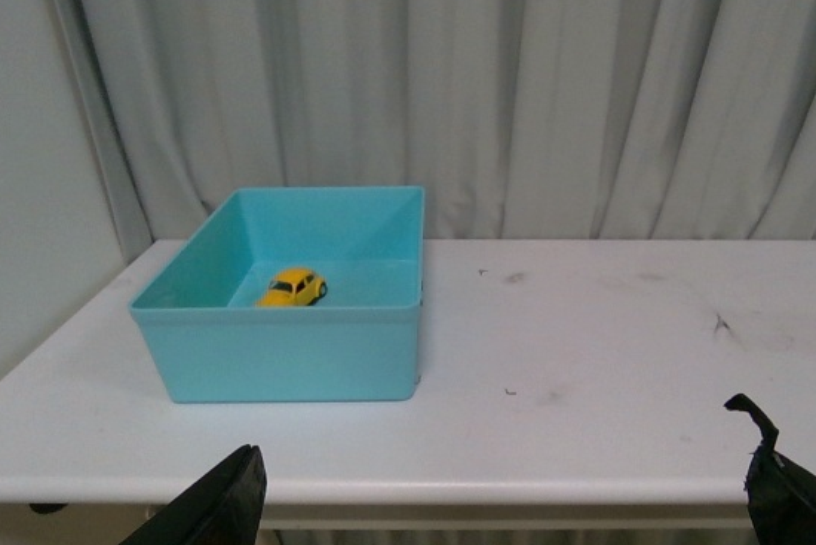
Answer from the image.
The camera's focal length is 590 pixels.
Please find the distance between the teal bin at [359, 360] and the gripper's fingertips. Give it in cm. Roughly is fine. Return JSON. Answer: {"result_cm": 39}
